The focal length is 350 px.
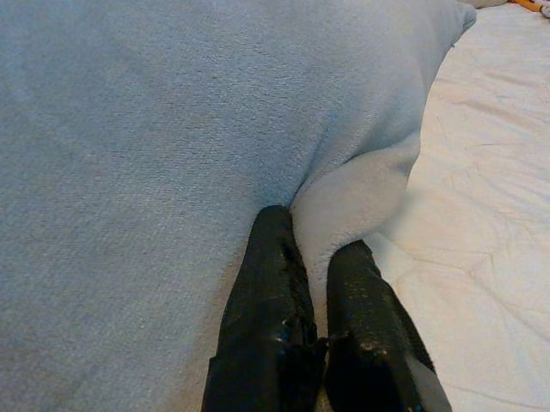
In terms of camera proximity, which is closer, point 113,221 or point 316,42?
point 113,221

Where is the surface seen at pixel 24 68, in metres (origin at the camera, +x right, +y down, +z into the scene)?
(-0.059, -0.032, 0.082)

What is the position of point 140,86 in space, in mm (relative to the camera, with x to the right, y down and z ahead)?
(-34, -30, 89)

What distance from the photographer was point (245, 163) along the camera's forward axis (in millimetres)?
97

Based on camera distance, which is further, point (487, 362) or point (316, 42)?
point (487, 362)

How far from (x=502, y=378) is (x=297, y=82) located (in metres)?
0.244

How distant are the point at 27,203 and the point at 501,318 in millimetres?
303

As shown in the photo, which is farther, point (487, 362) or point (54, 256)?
point (487, 362)

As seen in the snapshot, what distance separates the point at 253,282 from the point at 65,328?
4.2 centimetres

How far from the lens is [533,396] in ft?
0.727

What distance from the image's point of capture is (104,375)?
7.5cm

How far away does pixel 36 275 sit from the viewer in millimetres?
74

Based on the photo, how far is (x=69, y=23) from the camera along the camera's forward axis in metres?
0.086

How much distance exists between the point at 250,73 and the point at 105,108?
39mm

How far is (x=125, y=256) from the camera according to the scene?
81 millimetres

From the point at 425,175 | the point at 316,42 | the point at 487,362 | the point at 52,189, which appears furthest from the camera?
the point at 425,175

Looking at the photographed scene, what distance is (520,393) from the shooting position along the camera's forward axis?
0.733ft

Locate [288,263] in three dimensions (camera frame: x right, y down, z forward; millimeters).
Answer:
(3, 12, 70)

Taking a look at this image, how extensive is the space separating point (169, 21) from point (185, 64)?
1.2cm

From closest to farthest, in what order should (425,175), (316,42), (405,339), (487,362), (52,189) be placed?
(405,339) < (52,189) < (316,42) < (487,362) < (425,175)

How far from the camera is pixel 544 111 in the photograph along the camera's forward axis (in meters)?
0.490

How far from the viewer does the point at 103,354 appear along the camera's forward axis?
0.075 metres

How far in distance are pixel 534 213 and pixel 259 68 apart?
14.12 inches
